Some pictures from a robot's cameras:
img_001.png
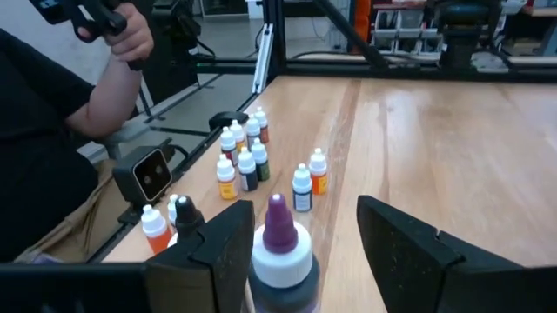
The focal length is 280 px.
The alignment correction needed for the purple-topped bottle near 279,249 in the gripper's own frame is 1.1 cm to the left and 2.0 cm down.
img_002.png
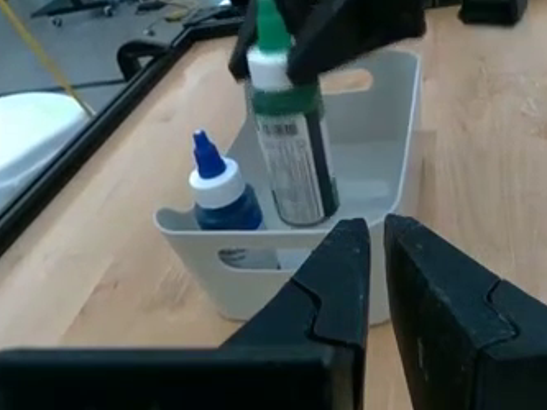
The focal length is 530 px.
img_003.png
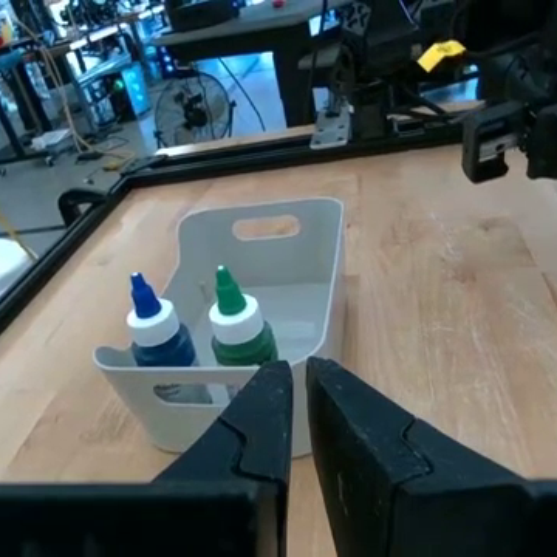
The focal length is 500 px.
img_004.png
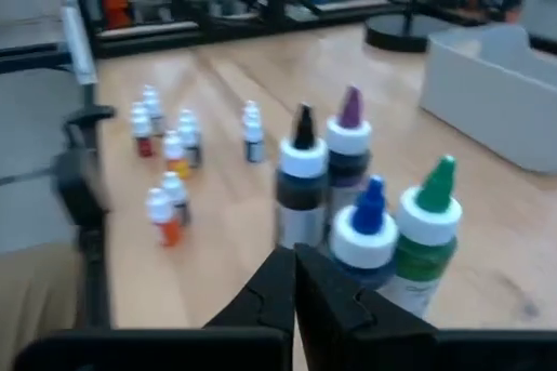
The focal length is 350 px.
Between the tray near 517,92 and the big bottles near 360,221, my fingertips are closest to the big bottles.
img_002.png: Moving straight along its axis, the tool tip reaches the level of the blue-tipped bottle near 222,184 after 15.7 cm.
